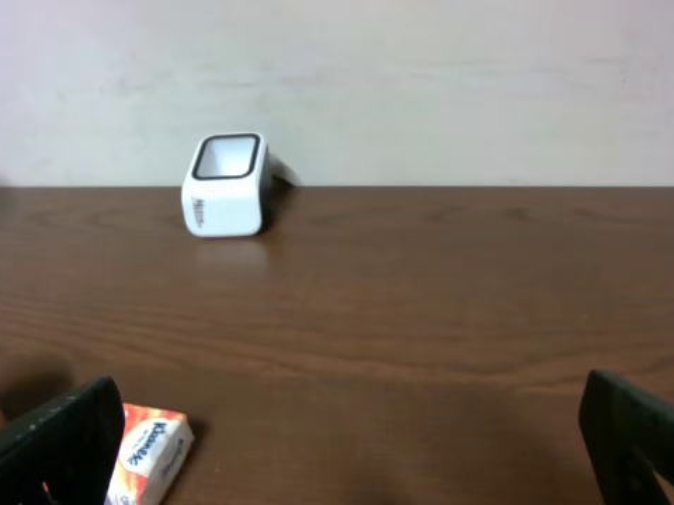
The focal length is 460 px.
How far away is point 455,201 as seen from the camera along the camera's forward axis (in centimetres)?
55.7

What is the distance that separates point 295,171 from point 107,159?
27.8cm

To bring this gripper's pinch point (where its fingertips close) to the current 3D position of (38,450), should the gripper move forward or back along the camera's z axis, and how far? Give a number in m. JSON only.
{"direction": "back", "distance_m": 0.025}

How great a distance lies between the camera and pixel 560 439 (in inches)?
10.60

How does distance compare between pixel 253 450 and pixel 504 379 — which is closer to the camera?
pixel 253 450

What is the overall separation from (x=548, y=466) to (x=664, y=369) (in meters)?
0.126

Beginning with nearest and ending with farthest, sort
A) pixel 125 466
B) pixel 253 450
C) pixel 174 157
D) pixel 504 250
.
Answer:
1. pixel 125 466
2. pixel 253 450
3. pixel 504 250
4. pixel 174 157

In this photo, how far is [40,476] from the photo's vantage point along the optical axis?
0.070 meters

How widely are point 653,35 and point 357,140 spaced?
0.343m

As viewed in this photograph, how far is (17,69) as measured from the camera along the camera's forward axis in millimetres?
609

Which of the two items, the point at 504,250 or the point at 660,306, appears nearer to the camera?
the point at 660,306

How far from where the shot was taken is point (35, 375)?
0.351m

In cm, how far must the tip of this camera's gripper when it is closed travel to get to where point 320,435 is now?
20.9

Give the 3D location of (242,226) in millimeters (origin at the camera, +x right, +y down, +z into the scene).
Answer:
(-102, -28, 494)

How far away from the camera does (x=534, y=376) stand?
1.028 feet

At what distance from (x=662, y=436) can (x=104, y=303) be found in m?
0.445

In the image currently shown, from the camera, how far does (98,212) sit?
0.605m

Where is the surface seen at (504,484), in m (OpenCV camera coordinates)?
(0.093, 0.129, 0.249)

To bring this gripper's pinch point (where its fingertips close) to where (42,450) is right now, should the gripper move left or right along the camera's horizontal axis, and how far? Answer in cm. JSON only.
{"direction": "left", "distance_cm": 4.7}

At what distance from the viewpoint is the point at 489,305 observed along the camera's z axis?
383 millimetres

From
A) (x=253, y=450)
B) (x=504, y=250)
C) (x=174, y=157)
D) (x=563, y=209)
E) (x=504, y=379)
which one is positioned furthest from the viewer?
(x=174, y=157)

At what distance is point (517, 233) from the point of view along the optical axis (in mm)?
480

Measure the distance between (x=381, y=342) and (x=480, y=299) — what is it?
100 mm

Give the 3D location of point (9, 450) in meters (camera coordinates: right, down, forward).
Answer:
(-0.049, 0.029, 0.068)

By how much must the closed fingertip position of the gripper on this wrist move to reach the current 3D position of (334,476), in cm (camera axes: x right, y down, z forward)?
(-0.3, 9.4, 16.7)

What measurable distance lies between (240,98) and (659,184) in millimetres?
532

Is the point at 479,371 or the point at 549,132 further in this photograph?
the point at 549,132
